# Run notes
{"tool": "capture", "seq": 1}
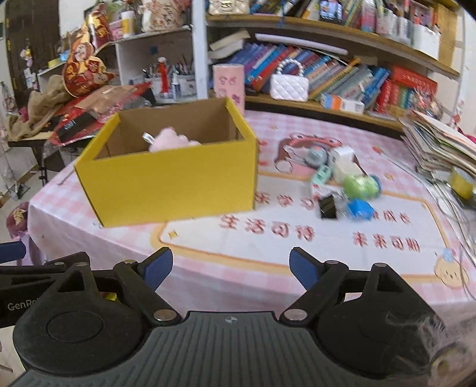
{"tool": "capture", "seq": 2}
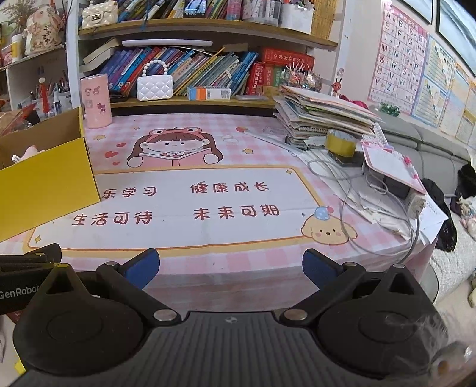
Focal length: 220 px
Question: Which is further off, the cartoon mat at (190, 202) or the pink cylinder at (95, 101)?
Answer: The pink cylinder

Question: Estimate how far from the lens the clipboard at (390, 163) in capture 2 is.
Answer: 40.8 centimeters

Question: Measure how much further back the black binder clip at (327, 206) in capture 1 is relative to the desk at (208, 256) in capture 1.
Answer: 4.5 centimeters

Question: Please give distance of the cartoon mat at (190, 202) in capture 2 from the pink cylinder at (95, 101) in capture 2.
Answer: 47.2 centimeters

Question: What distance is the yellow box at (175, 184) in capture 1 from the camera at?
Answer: 28.1 centimeters

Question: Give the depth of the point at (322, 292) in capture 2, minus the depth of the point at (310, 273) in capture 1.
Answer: -3.4 centimeters

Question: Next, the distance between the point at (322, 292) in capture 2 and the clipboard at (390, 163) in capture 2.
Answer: 49.1 centimeters

